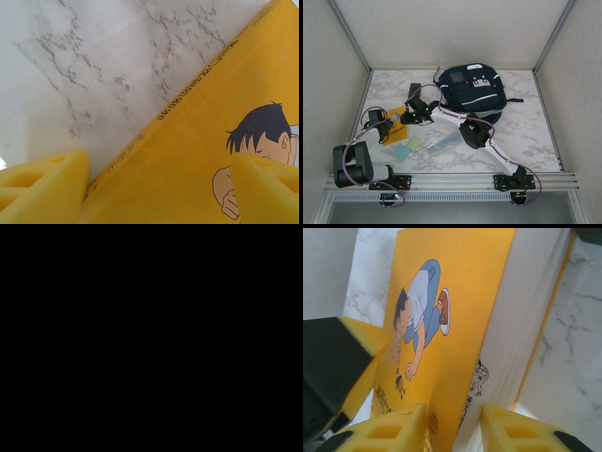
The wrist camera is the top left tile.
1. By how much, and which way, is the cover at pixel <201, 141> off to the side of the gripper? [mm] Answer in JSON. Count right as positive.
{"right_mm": 17}
